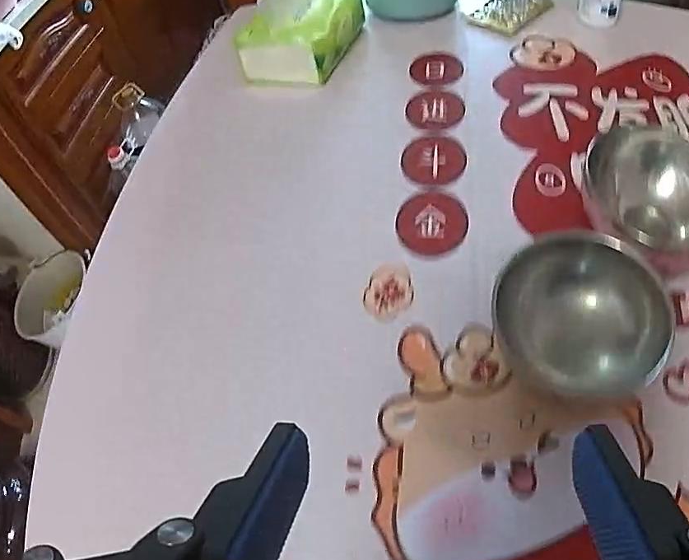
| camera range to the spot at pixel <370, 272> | 0.37 m. |
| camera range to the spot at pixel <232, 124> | 0.50 m. |
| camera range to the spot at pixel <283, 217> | 0.42 m. |
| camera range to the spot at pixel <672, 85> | 0.43 m. |
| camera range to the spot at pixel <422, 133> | 0.44 m. |
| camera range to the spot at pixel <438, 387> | 0.32 m. |
